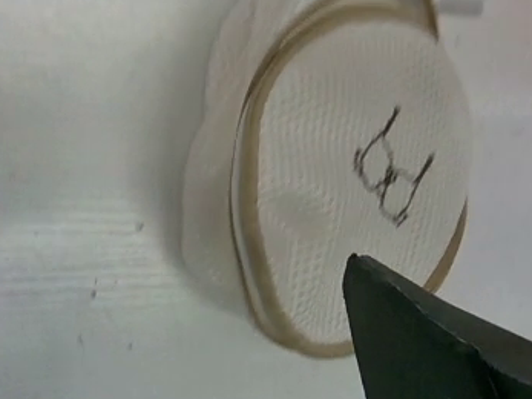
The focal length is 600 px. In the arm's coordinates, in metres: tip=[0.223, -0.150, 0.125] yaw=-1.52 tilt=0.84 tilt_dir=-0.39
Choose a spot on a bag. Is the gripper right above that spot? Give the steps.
Bag: pixel (345, 211)
Spot straight below the gripper: (66, 201)
Error right in the picture ~ 0.110 m
Error up in the picture ~ -0.005 m
Picture right, in the arm's axes = (cos(yaw), sin(yaw)) = (cos(-1.52), sin(-1.52)) = (0.051, -0.999)
Picture up, in the arm's axes = (-sin(yaw), cos(yaw)) = (0.999, 0.051)
Move = error right * picture right + error up * picture up = 0.110 * (0.051, -0.999) + (-0.005) * (0.999, 0.051) = (0.001, -0.110) m
Goal = tip + move = (0.223, -0.150) + (0.001, -0.110) = (0.224, -0.260) m
Length of the move = sqrt(0.001**2 + (-0.110)**2) = 0.110 m
Lined up (within 0.02 m)? 0.110 >= 0.02, so no
